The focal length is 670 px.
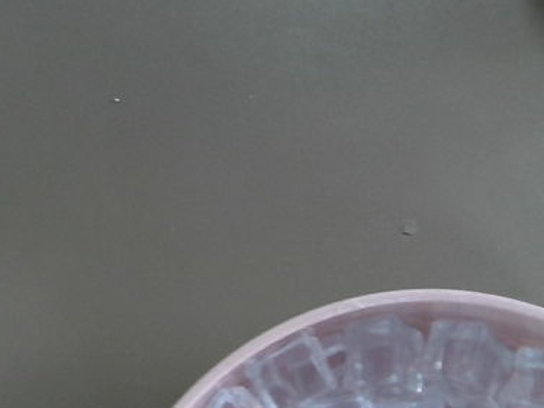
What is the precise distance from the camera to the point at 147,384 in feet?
0.932

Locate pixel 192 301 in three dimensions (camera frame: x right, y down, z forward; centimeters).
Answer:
(-3.5, 4.2, 28.9)

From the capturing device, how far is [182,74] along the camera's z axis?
30.0 centimetres

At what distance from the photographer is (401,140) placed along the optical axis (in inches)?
11.94

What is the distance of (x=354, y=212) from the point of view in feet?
0.979

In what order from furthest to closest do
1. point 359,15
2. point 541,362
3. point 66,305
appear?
1. point 359,15
2. point 66,305
3. point 541,362

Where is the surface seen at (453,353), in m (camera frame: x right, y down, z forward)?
(0.059, 0.049, 0.225)

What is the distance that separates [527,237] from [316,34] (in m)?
0.129

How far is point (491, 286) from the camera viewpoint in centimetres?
29.9

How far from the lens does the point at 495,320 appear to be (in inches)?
8.68

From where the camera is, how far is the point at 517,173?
30.5cm

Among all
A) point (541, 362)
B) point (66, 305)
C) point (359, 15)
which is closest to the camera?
point (541, 362)

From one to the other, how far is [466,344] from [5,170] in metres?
0.202

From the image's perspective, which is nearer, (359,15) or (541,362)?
(541,362)

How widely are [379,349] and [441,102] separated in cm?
13.1

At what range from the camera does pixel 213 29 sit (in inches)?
11.93

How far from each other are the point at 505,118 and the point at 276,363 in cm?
16.4

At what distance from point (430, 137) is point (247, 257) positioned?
0.097 meters

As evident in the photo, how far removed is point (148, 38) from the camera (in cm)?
30.1

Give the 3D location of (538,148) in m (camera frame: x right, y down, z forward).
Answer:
(0.118, -0.025, 0.307)

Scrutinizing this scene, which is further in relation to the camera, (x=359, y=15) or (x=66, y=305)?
(x=359, y=15)

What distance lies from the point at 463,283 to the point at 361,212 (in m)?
0.053
